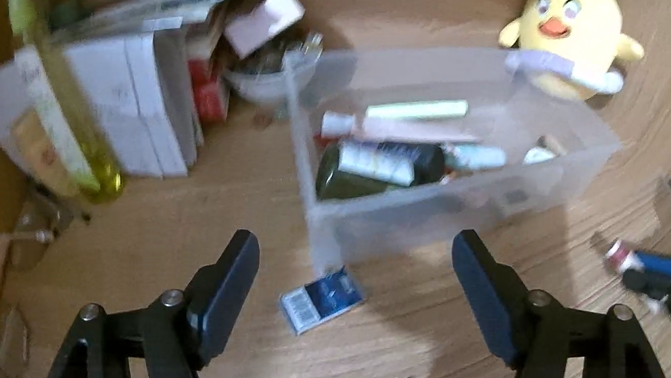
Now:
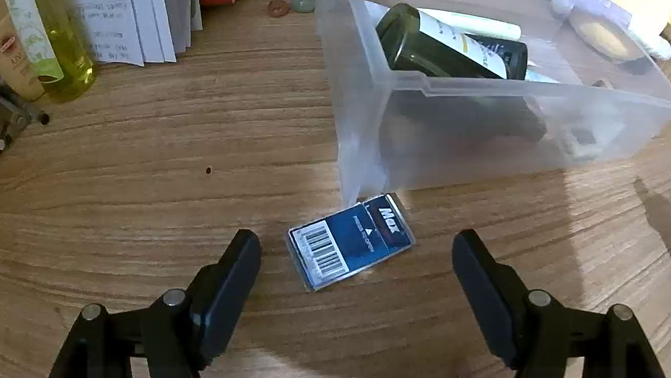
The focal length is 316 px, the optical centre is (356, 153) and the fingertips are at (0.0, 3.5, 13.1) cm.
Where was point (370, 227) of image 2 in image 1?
[333, 291]
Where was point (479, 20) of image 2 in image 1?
[429, 105]
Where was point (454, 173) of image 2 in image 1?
[394, 247]
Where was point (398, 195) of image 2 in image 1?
[353, 267]
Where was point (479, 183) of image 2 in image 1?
[420, 250]
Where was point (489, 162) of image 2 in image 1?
[428, 234]
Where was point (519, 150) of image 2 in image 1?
[452, 221]
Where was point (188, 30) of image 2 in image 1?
[193, 148]
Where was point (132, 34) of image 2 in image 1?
[151, 154]
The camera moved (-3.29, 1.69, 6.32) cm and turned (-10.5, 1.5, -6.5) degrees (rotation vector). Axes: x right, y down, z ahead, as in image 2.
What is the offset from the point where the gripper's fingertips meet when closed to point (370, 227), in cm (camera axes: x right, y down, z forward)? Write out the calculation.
In image 1: (333, 291)
Lens distortion: small
Corrected for the turn = (333, 291) rotated by (10.5, -1.5, 6.5) degrees = (315, 223)
Parallax in x = 315 − 370 = -55 px
Pixels from centre = 315 − 356 = -41 px
Depth = (focal length × move right − pixels from centre × move ahead) ÷ parallax = (316 × (-3.29) − (-41) × 6.32) ÷ (-55) = (-1039.64 − (-259.12)) ÷ (-55) = -780.52 ÷ (-55) = 14.2 cm
Right of the camera = (x − centre x) × depth ÷ focal length = (370 − 356) × 14.2 ÷ 316 = 0.6 cm
Down from the camera = (y − centre y) × depth ÷ focal length = (227 − 153) × 14.2 ÷ 316 = 3.3 cm
Offset = (right, down, depth) − fingertips = (0.6, 3.3, 14.2) − (0.0, 3.5, 13.1) = (0.6, -0.2, 1.1) cm
Between the fingers? maybe
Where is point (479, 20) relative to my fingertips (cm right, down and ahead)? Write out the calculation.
In image 1: (429, 105)
Lens distortion: too large to triangulate
Estimated depth ≈ 23.5 cm
Right of the camera ≈ 10.4 cm
Down from the camera ≈ -11.1 cm
Offset = (right, down, depth) − fingertips = (10.4, -11.1, 23.5) − (0.0, 3.5, 13.1) = (10.4, -14.6, 10.4) cm
Between the fingers? no
